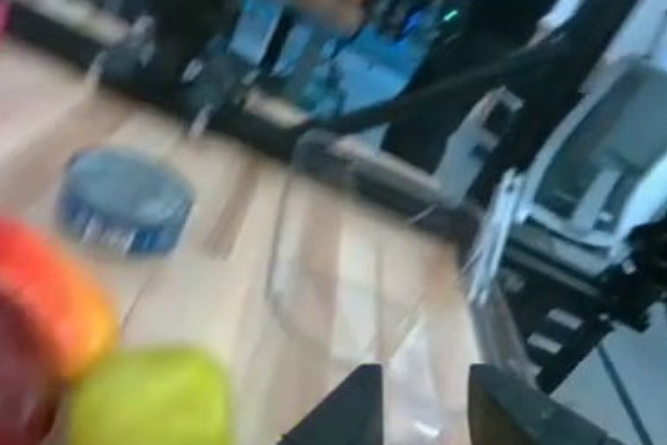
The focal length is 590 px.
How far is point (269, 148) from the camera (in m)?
0.625
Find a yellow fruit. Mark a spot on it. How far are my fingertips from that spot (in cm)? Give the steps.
Where the fingertips would meet: at (432, 390), depth ≈ 11.0 cm
Yellow fruit: at (153, 396), depth ≈ 23.1 cm
Forward = object depth − fingertip depth = 23.1 − 11.0 = 12.1 cm
Right of the fingertips ≈ -9.9 cm
Down from the fingertips ≈ 2.4 cm
Distance = √(forward² + right² + down²) = √(12.1² + (-9.9)² + 2.4²) = 15.8 cm
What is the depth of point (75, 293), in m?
0.281
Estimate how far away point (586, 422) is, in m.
0.079
